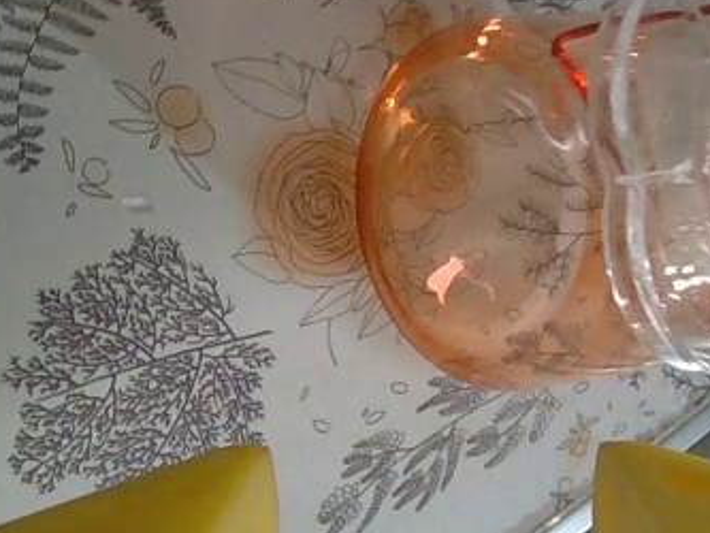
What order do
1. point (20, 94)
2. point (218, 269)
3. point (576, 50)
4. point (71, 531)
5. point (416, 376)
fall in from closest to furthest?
point (71, 531)
point (576, 50)
point (20, 94)
point (218, 269)
point (416, 376)

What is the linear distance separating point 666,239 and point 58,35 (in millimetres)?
134

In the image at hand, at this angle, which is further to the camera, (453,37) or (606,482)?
(453,37)

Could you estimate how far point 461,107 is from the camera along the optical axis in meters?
0.241

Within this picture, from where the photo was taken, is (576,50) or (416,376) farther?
(416,376)

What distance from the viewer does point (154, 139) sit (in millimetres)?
193

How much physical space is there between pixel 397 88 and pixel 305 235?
1.97 inches

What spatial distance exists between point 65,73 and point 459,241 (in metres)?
0.115

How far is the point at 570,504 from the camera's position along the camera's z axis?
0.856ft

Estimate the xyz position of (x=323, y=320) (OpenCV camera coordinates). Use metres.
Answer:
(-0.008, 0.013, 0.216)

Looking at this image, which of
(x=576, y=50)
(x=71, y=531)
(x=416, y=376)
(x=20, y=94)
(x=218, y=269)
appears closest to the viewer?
(x=71, y=531)

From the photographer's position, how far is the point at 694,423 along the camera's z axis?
294mm

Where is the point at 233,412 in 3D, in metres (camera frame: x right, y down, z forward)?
(-0.028, 0.034, 0.203)

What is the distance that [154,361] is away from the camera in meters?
0.193

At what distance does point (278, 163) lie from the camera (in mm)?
209

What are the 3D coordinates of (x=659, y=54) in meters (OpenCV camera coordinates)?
(0.056, -0.039, 0.146)

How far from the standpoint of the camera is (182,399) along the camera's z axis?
19.6cm

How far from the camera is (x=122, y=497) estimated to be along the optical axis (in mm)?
81

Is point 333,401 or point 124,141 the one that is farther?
point 333,401

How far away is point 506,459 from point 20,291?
0.467ft

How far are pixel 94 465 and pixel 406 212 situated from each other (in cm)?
9.9

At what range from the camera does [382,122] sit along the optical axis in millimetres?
225

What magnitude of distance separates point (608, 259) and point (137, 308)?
10.4cm
